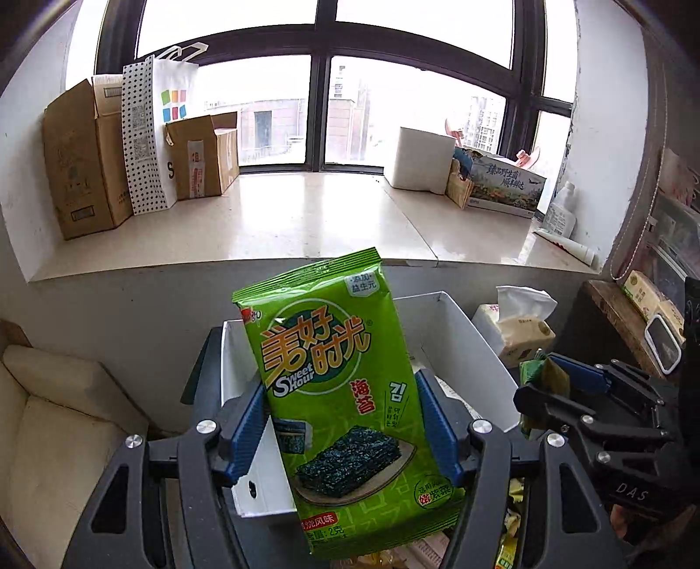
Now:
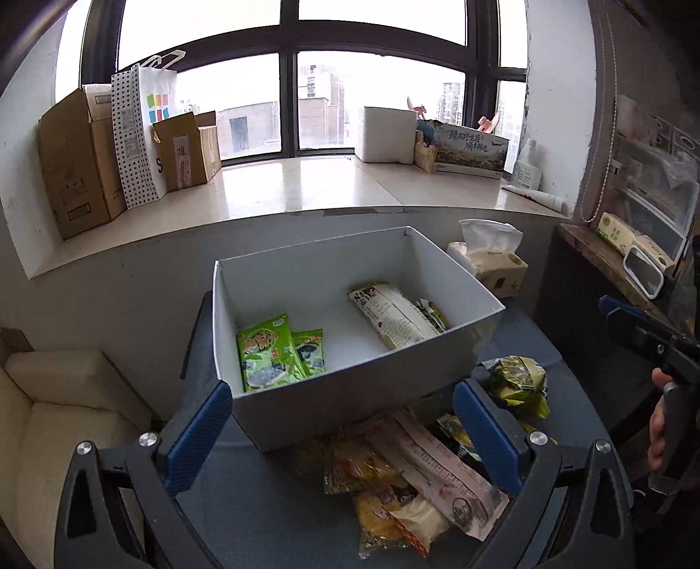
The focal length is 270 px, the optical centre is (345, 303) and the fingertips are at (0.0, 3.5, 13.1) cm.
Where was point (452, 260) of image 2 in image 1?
[484, 341]
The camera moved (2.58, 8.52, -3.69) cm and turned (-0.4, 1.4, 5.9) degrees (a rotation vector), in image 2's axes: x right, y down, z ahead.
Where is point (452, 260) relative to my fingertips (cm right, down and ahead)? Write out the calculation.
Same point in image 1: (484, 341)
Lens distortion: too large to triangulate
Estimated depth ≈ 31.9 cm
Right of the camera ≈ 13.5 cm
Down from the camera ≈ -5.4 cm
From the fingertips = (right, down, depth) - fingertips = (13.5, -5.4, 31.9) - (0.0, 3.5, 13.1) = (13.5, -8.9, 18.8) cm
Between the fingers? no
